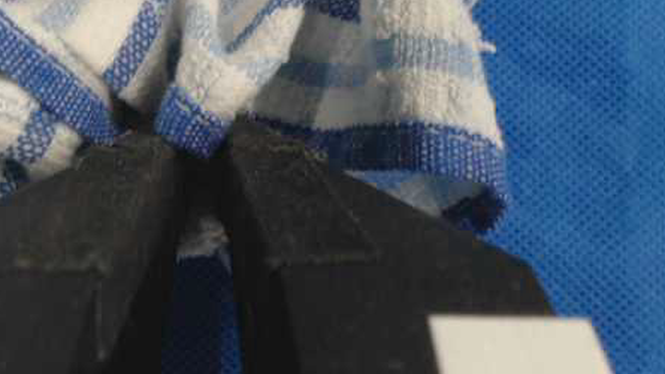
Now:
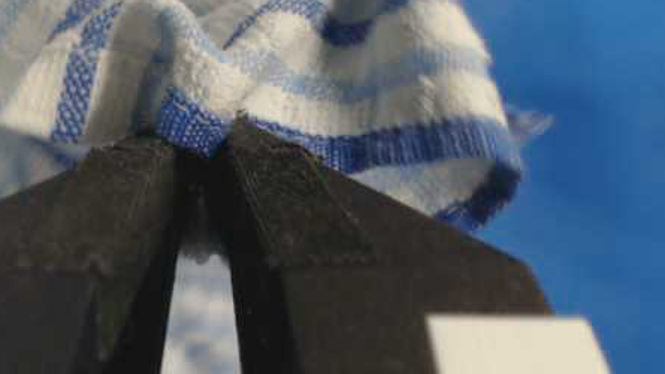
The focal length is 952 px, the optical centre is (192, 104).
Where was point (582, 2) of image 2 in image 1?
out of view
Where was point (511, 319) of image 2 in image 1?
on the gripper
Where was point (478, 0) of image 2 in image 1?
out of view
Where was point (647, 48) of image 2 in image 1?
out of view
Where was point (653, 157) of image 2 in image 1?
out of view
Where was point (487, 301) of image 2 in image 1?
on the gripper
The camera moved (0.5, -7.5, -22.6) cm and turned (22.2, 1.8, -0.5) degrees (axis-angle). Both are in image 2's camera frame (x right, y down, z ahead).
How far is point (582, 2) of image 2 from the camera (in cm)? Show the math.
Match in image 1: out of view, so can't triangulate
Depth ≈ 45.8 cm
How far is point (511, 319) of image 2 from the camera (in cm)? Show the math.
Match in image 1: it moves with the camera, so can't triangulate
Depth ≈ 8.8 cm
